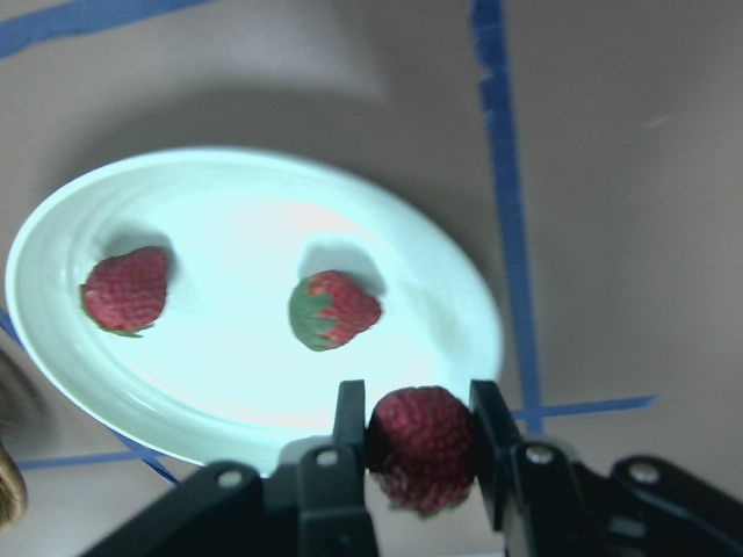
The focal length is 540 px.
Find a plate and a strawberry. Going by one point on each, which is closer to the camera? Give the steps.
Plate: pixel (215, 383), depth: about 27.0 cm
Strawberry: pixel (331, 308), depth: about 20.1 cm
Depths: 20.1 < 27.0
Closer to the camera: strawberry
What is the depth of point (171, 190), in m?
0.188
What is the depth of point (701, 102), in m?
0.173
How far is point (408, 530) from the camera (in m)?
0.405
